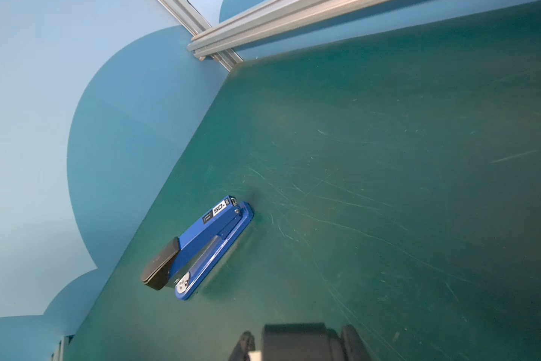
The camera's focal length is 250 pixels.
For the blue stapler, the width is 5.4 centimetres.
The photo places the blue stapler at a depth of 31.4 centimetres.
